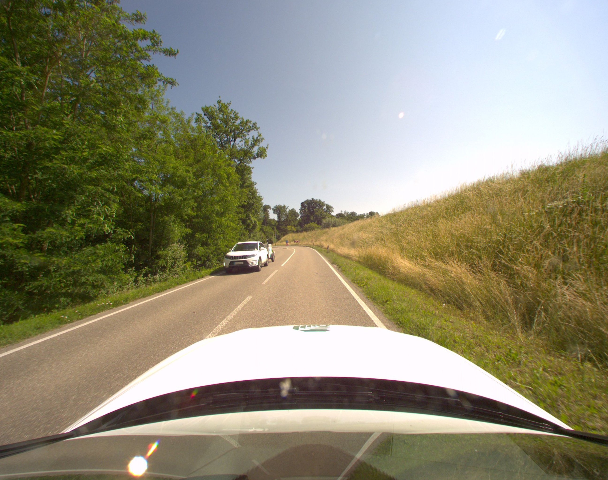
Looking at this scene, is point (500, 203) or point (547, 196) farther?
point (500, 203)

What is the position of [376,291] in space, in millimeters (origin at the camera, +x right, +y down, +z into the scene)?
(1743, 1338, 5784)

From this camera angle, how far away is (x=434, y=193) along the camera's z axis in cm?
1820

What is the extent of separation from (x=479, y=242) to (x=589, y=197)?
246 cm

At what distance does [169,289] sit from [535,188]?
1328 centimetres

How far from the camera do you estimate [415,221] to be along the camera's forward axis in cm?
1555

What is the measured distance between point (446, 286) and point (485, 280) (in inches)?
50.4

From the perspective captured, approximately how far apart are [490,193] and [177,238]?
1663cm

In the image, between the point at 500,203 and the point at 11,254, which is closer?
the point at 11,254

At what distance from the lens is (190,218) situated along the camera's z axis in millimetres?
16531

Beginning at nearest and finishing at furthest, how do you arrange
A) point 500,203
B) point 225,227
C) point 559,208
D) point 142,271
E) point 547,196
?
point 559,208, point 547,196, point 500,203, point 142,271, point 225,227

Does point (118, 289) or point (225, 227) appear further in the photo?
point (225, 227)

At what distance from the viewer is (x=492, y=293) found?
16.5ft

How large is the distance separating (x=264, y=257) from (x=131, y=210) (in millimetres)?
7464

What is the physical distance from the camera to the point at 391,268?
9.34m

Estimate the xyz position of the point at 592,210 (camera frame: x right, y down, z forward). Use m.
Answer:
(6.44, -0.62, 5.15)

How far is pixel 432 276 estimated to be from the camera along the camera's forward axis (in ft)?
22.8

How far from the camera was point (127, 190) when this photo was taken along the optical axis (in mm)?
9925

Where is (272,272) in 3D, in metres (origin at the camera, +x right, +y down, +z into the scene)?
(-1.70, 1.62, 10.91)

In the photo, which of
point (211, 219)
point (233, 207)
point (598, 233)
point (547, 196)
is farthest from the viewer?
point (233, 207)

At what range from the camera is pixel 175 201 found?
12.0 metres

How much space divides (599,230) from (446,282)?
3.04m

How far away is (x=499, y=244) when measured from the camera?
6.39m
